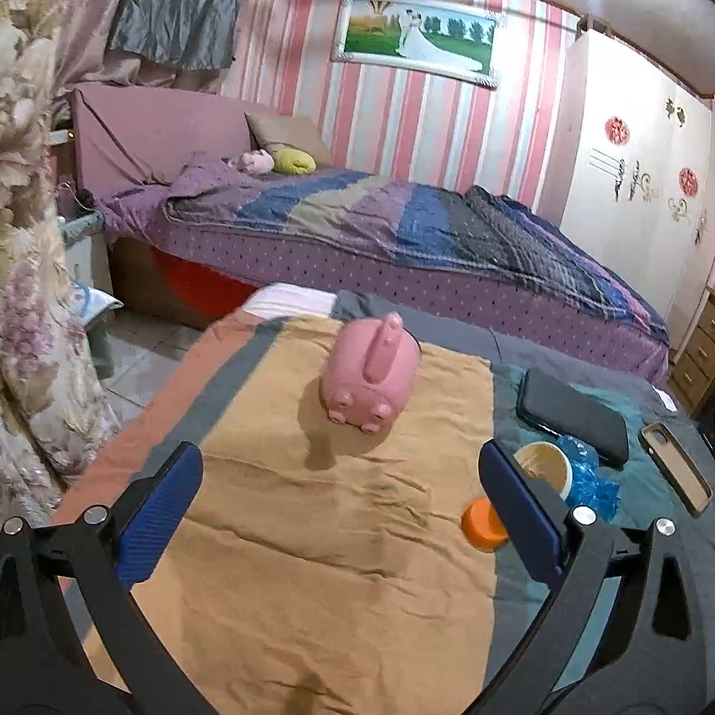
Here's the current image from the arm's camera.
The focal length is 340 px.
For grasp planning: is the width of the pink pig-shaped money box at [367, 378] more than 3.7 inches? (yes/no)
=> no
Horizontal direction for moving the pink pig-shaped money box at [367, 378] to the black case at [551, 406]? (left/right)
=> right
